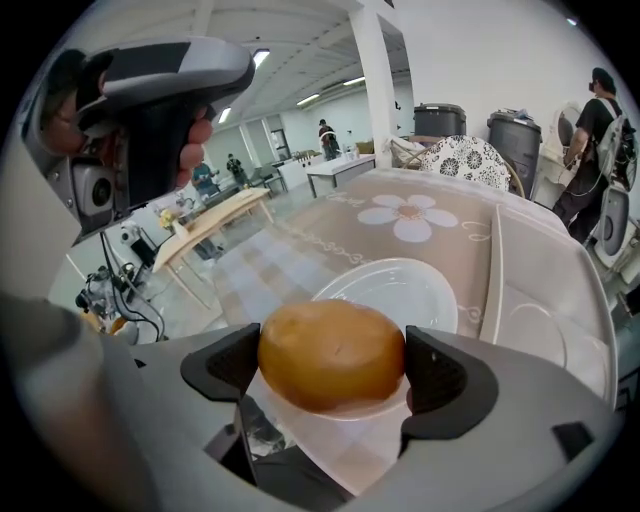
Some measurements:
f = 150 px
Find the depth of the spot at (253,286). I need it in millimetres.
I'd estimate 202 mm.
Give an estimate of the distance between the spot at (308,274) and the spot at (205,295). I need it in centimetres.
Approximately 195.4 cm.
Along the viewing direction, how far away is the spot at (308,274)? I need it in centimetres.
20.1 cm.
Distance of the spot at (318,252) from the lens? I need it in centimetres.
It's roughly 23.0 cm from the lens.
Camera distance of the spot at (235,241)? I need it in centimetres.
Roughly 237.7 cm from the viewpoint.
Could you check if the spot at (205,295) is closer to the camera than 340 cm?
yes
